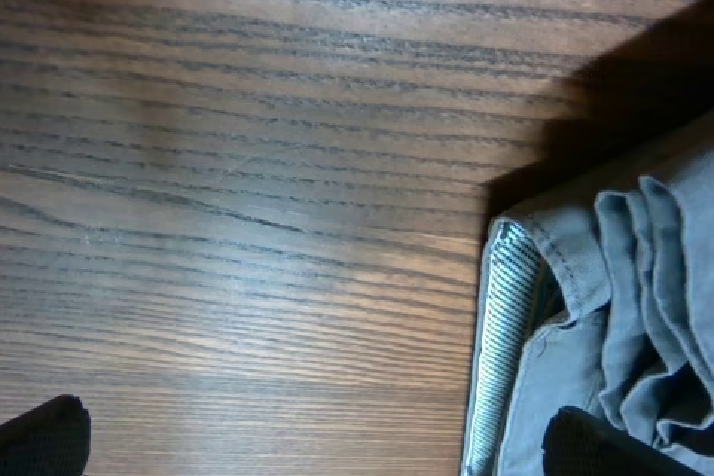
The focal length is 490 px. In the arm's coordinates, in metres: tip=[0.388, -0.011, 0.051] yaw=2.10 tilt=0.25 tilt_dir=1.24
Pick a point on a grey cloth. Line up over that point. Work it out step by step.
Grey cloth: at (661, 237)
Going straight down, the gripper lands at: (284, 249)
Gap right in the image ≈ 0.090 m
Gap up in the image ≈ 0.017 m
Image right, in the arm's axes = (cos(yaw), sin(yaw)) = (cos(2.10), sin(2.10)) = (-0.505, 0.863)
Image up, in the arm's axes = (-sin(yaw), cos(yaw)) = (-0.863, -0.505)
Move = gap right × image right + gap up × image up = 0.090 × (-0.505, 0.863) + 0.017 × (-0.863, -0.505) = (-0.060, 0.069) m
Target = tip + move = (0.388, -0.011) + (-0.060, 0.069) = (0.328, 0.058) m
Distance to move = √((-0.060)² + 0.069²) = 0.091 m
Lined up to begin with (within 0.02 m)? 0.091 ≥ 0.02, so no
